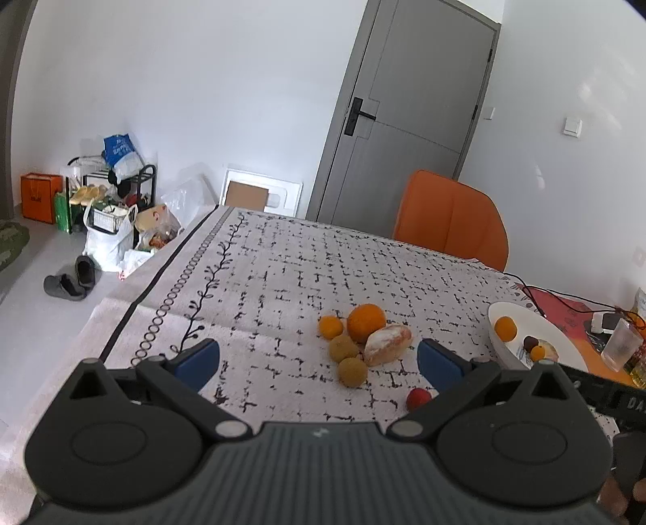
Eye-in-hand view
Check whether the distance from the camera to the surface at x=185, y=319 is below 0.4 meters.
yes
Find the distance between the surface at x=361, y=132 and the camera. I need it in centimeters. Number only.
160.8
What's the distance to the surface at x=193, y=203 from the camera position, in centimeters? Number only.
151.8
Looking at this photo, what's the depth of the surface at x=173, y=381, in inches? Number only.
3.0
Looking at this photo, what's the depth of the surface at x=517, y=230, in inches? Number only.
46.8
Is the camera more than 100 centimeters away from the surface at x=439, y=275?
no
